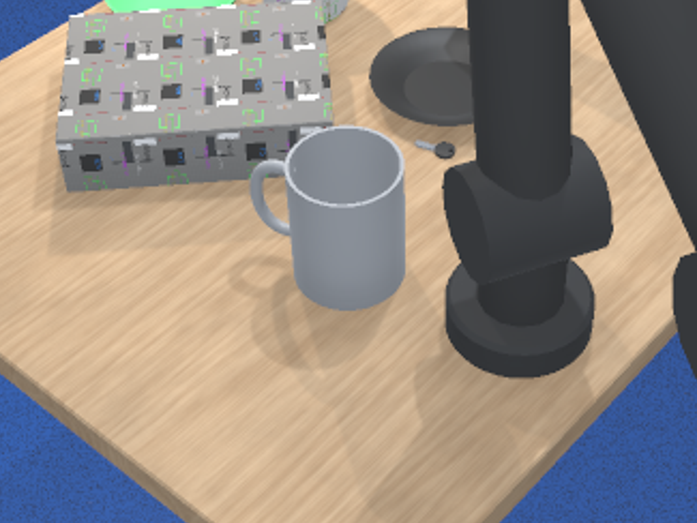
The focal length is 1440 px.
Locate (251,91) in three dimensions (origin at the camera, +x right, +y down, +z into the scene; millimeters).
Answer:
(-81, -144, 1220)

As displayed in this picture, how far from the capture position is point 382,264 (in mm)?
1102

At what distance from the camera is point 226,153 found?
47.56 inches

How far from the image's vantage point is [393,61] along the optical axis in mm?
1315

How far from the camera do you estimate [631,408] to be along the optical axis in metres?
2.01

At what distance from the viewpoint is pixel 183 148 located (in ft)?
3.94

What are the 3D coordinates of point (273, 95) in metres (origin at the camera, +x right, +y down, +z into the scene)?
(-0.063, -0.140, 1.215)

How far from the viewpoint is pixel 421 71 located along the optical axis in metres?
1.32

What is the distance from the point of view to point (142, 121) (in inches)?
47.17

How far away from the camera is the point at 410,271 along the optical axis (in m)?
1.15

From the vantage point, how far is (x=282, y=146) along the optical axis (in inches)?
47.52

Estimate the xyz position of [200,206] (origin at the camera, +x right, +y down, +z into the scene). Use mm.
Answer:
(-123, -46, 1212)
